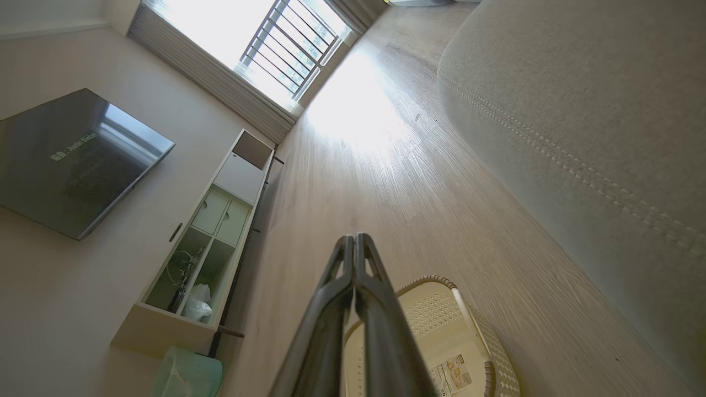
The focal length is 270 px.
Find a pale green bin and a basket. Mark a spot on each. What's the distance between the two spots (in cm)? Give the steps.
Pale green bin: at (185, 377), depth ≈ 115.0 cm
Basket: at (485, 352), depth ≈ 33.4 cm
Offset across the image ≈ 106.1 cm
Depth offset = 115.0 - 33.4 = 81.6 cm
Distance = √(offset across the image² + depth offset²) = √(106.1² + 81.6²) = 133.8 cm
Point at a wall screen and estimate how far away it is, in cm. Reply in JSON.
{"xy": [71, 160], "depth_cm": 155.2}
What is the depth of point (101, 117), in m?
1.894
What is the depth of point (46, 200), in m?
1.328
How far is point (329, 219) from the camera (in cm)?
126.1
